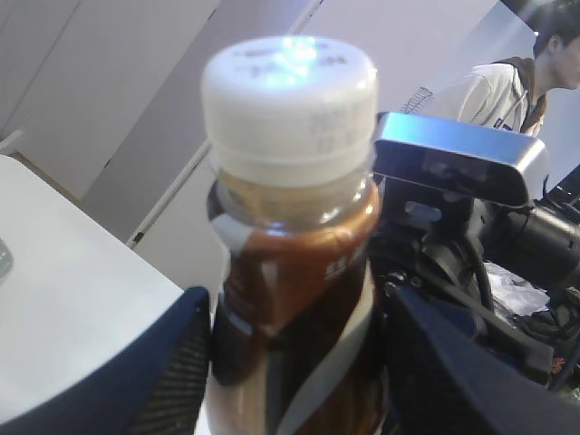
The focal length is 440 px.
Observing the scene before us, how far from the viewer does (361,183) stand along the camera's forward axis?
9.1 cm

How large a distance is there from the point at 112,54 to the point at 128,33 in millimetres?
100

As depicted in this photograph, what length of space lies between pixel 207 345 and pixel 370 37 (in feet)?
4.350

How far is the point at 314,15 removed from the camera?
4.226 ft

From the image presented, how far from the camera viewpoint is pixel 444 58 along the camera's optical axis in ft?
4.360

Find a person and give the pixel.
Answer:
[524,81]

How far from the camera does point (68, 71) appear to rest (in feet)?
5.427

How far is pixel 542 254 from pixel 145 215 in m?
1.538

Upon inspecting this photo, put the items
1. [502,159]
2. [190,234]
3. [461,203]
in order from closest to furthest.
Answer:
[502,159] < [461,203] < [190,234]

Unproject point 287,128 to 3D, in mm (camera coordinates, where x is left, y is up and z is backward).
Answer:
(0, 13, -77)

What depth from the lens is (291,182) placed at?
0.082 metres

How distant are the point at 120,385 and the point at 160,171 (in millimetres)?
1646

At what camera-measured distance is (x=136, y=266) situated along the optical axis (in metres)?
0.719

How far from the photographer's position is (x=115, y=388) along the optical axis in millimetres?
74

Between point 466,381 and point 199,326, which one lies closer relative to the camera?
point 466,381

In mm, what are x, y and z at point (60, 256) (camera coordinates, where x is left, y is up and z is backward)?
(319, -73, -624)

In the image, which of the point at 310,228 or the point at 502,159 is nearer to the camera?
the point at 310,228

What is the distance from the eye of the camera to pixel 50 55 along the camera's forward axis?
1632mm
